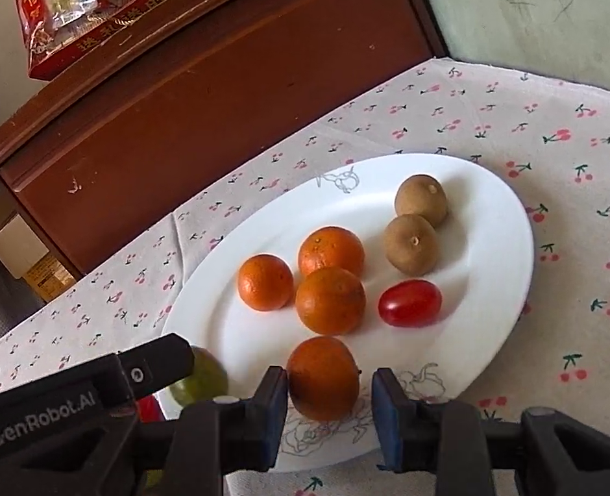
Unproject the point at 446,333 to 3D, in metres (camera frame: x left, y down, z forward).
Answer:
(-0.055, 0.033, 0.182)

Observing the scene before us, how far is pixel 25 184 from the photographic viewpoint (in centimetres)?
41.9

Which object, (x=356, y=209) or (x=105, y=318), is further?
(x=105, y=318)

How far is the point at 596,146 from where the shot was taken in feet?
0.736

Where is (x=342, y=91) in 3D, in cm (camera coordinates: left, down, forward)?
(-3.4, -14.8, 44.2)

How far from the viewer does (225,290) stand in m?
0.284

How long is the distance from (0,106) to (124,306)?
2.102 feet

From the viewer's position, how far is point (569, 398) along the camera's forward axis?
0.466 ft

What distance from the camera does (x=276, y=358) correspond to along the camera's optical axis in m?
0.226

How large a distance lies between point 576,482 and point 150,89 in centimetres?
42.7

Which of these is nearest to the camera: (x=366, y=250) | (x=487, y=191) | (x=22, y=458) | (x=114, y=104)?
(x=22, y=458)

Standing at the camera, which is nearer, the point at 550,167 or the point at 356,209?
the point at 550,167

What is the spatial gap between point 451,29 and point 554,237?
29.3 centimetres

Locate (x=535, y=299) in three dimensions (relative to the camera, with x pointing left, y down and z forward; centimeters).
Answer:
(-9.4, 2.1, 18.2)

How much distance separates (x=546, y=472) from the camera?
0.064 m

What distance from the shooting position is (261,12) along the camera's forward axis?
390mm

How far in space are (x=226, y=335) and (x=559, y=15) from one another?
283 millimetres

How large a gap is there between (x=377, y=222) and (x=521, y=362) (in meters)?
0.125

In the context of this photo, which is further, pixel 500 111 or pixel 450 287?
pixel 500 111

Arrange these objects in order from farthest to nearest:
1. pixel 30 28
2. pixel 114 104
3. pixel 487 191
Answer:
pixel 30 28 → pixel 114 104 → pixel 487 191

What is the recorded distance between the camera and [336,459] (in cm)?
15.7

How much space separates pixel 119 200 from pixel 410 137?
0.282 m

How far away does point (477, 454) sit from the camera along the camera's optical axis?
7.2cm
